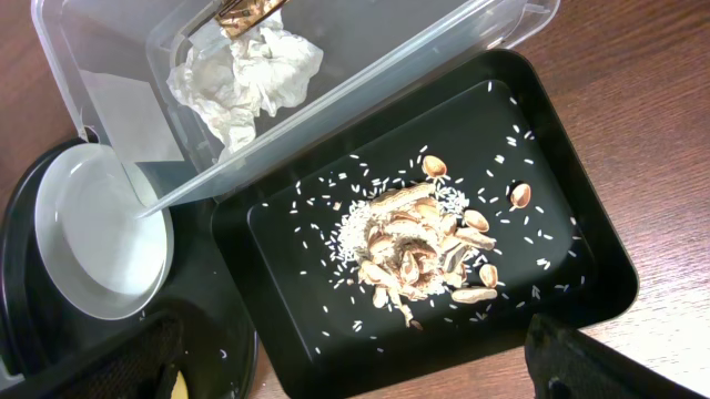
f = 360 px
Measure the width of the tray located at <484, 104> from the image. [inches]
10.9 in
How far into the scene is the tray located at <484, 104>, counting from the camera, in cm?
27.1 cm
